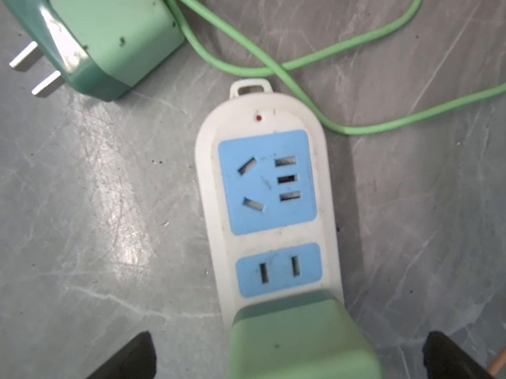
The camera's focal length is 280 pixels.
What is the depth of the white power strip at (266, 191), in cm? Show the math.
Actual span ≈ 9.1 cm
Opposite edges: (248, 79), (284, 296)
Apparent span = √((284 - 248)² + (296 - 79)²) = 220 px
Depth = focal length × actual span / apparent span = 280 × 9.1 / 220 = 11.6 cm
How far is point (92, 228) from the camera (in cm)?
13.2
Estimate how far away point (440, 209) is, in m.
0.15
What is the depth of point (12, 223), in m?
0.13
